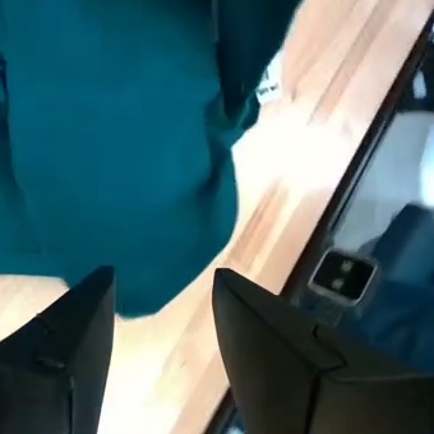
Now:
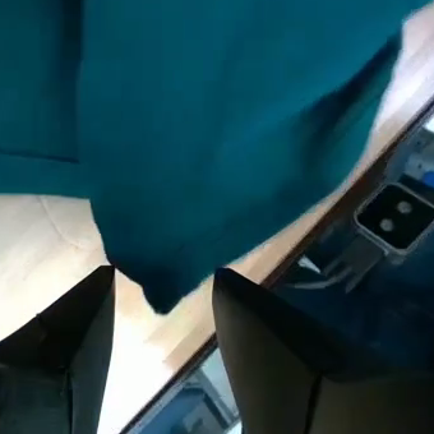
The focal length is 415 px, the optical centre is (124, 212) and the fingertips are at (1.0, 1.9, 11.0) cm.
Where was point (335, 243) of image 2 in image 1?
[307, 304]
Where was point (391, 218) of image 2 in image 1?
[340, 277]
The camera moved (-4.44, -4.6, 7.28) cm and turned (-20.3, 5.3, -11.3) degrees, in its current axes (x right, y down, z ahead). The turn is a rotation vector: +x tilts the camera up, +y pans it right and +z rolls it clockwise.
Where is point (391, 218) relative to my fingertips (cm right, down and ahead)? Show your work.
Same point in image 1: (340, 277)
Lens distortion: small
With the camera's turn undone = (340, 277) rotated by (20.3, -5.3, 11.3) degrees = (290, 165)
Parallax in x = 290 − 391 = -101 px
Pixels from centre = 290 − 124 = 166 px
Depth = (focal length × move right − pixels from centre × move ahead) / parallax = (415 × (-4.44) − 166 × 7.28) / (-101) = (-1842.6 − 1208.48) / (-101) = -3051.08 / (-101) = 30.2 cm
Right of the camera ≈ 19.6 cm
Down from the camera ≈ 0.5 cm
Offset = (right, down, depth) − fingertips = (19.6, 0.5, 30.2) − (1.0, 1.9, 11.0) = (18.6, -1.4, 19.2) cm
Is that point where the fingertips would close? no
